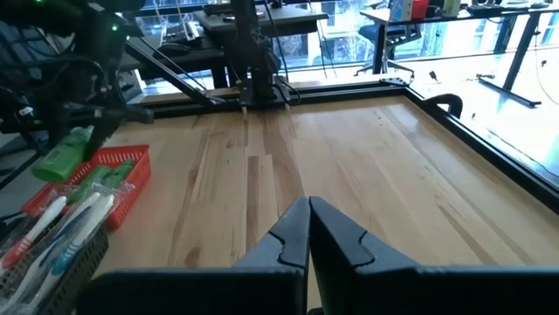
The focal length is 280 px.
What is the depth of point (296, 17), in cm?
111.8
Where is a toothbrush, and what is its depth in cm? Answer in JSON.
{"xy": [16, 252], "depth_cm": 29.1}
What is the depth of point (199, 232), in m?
0.380
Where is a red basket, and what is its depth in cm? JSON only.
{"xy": [109, 157], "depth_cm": 47.7}
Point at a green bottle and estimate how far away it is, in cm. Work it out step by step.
Pixel: (53, 171)
Edges: (56, 144), (77, 164)
Size in the image = √((77 − 56)² + (164 − 144)²) = 29 px
True size ≈ 3.8 cm
Distance = focal length × true size ÷ size in the image = 280 × 3.8 ÷ 29 = 36.7 cm
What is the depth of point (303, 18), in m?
1.123
